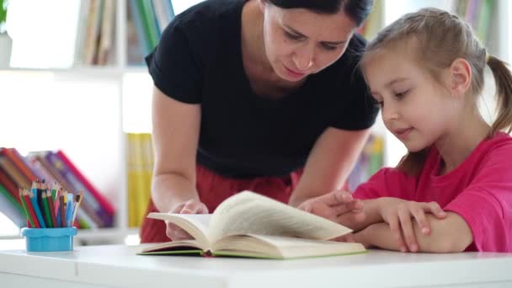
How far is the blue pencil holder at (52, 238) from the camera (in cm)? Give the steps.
Edges: (20, 234), (77, 233)
Actual size ≈ 11.3 cm
Size in the image = √((77 - 20)² + (234 - 233)²) = 57 px
Focal length ≈ 1290 px
Distance = focal length × actual size / size in the image = 1290 × 11.3 / 57 = 255.7 cm
